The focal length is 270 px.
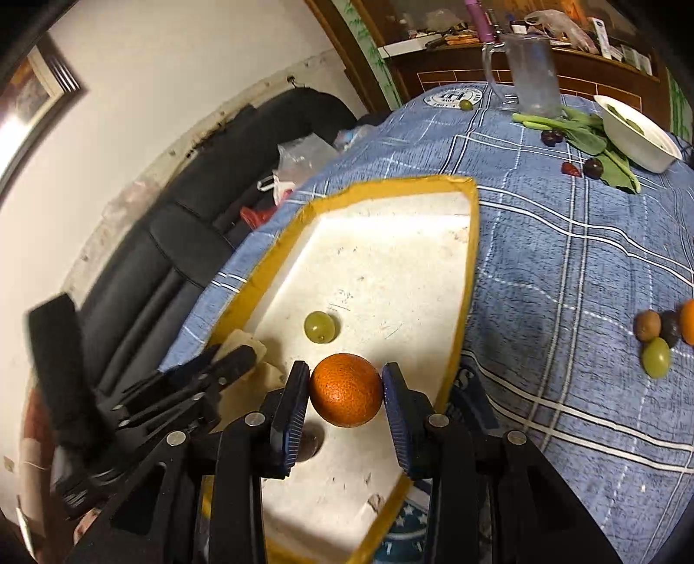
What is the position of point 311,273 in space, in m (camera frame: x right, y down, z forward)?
(-0.032, -0.026, 0.261)

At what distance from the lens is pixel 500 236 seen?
0.187 meters

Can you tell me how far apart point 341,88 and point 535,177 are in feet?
5.089

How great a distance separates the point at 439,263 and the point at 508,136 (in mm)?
248

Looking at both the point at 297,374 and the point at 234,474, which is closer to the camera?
the point at 234,474

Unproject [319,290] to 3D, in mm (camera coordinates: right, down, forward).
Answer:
(-22, -8, 243)

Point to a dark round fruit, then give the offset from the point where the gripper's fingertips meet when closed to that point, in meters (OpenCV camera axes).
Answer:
(310,441), offset (-0.023, 0.060, 0.032)

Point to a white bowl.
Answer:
(637, 130)

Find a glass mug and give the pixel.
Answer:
(531, 72)

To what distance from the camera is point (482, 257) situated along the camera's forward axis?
0.613ft

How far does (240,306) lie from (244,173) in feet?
2.851

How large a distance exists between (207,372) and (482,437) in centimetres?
15.5

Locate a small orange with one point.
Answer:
[346, 389]

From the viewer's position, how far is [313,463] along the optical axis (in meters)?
0.152

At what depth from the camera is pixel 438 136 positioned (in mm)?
317

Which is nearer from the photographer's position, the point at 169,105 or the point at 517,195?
the point at 517,195

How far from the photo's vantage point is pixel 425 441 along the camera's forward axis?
69 mm

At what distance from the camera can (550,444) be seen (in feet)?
0.320

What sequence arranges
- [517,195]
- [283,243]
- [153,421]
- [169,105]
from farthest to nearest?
[169,105] → [283,243] → [517,195] → [153,421]

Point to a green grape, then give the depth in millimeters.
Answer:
(320, 326), 196 millimeters

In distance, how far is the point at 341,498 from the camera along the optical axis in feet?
0.428

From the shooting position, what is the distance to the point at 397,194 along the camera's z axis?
0.750 ft
